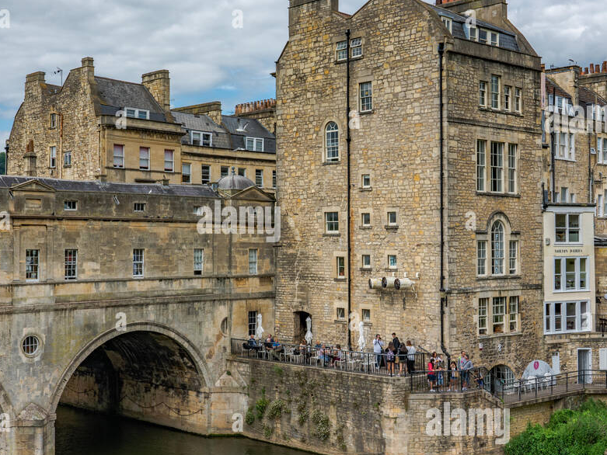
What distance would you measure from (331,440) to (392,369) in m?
3.82

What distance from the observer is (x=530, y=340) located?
3646 centimetres

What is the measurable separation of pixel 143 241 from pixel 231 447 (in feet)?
30.4

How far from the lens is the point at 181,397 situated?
36.1 metres

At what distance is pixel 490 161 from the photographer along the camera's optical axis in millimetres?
35075

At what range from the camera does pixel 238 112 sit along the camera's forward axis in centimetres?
5794

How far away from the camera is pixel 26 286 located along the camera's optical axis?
94.5 feet

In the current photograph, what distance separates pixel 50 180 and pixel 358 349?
47.5ft

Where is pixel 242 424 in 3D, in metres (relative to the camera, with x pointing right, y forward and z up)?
(-2.64, 35.29, -8.60)

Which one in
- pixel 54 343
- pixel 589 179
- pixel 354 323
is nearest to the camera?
pixel 54 343

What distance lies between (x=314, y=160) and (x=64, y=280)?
12.9 meters

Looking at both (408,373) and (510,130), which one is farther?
(510,130)

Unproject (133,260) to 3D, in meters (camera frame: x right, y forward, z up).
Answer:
(-6.91, 32.75, -1.34)

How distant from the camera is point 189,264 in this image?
35089 mm

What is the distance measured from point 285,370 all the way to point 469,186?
10600 millimetres

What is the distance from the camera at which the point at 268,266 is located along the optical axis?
127 feet

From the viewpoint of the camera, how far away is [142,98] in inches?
1803

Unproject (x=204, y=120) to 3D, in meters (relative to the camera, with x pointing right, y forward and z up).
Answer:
(-6.16, 50.83, 6.65)

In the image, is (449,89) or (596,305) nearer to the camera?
(449,89)

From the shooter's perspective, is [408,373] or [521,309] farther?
[521,309]

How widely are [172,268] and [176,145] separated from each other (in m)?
13.6

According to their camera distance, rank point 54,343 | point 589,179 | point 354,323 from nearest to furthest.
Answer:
point 54,343 < point 354,323 < point 589,179

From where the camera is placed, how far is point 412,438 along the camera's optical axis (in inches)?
1164
